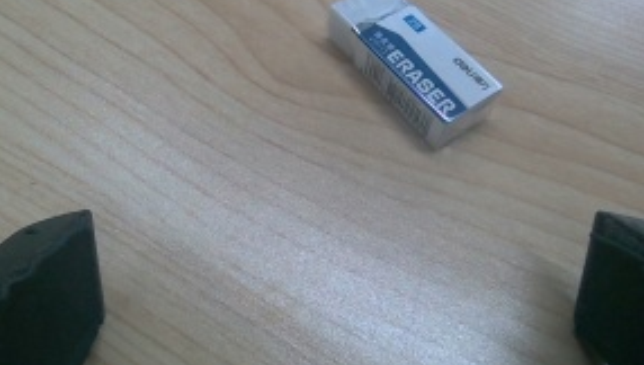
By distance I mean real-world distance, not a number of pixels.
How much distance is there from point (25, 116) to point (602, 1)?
0.513 feet

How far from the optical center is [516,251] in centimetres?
10.6

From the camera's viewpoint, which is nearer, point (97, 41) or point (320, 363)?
point (320, 363)

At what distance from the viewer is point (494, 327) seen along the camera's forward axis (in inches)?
3.85

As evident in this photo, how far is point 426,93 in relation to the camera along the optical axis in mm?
111

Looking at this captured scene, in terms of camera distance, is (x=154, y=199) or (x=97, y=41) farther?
(x=97, y=41)

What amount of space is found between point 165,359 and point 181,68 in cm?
7.2

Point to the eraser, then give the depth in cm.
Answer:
(413, 61), 11.5 cm

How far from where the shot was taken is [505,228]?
10.8 cm

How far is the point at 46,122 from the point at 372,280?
86 millimetres

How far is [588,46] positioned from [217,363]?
0.401 ft

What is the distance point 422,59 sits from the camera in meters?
0.115

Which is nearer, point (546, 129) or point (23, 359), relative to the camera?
point (23, 359)

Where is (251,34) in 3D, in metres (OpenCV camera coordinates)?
(-0.019, -0.039, 0.131)

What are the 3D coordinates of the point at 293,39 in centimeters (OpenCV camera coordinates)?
(-0.8, -3.8, 13.1)

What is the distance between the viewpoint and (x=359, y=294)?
99 mm

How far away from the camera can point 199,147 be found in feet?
0.372

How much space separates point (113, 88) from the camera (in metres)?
0.120
